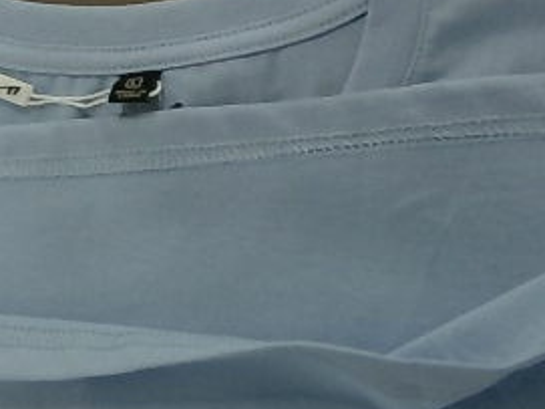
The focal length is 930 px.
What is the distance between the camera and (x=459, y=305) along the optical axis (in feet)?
0.897

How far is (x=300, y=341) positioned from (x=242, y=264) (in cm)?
2.9

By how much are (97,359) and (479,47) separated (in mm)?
154

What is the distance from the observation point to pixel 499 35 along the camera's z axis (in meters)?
0.275

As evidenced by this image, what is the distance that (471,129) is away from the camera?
27.6cm

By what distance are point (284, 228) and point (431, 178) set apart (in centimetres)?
4.7

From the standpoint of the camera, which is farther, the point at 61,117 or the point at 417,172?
the point at 61,117

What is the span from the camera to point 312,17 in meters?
0.292

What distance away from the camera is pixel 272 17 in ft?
0.973

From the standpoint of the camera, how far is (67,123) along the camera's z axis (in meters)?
0.314

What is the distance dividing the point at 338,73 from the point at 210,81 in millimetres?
43

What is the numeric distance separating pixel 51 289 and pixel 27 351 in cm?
2.2

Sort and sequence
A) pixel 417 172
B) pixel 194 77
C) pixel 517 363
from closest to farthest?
pixel 517 363 → pixel 417 172 → pixel 194 77

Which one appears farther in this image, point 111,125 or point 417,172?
point 111,125

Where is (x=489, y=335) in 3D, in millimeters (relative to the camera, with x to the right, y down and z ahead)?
(61, 36, 270)

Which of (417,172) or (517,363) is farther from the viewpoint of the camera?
(417,172)

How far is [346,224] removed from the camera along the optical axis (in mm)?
284

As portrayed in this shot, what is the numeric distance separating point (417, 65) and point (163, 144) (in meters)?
0.085

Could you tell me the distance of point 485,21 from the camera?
0.276 metres

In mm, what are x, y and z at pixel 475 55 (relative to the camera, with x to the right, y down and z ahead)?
(60, -44, 277)

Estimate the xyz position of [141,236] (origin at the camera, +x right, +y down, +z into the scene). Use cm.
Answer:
(-4.2, 1.0, 30.2)

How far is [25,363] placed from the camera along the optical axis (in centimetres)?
30.9

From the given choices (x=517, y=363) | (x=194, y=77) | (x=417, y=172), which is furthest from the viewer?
(x=194, y=77)
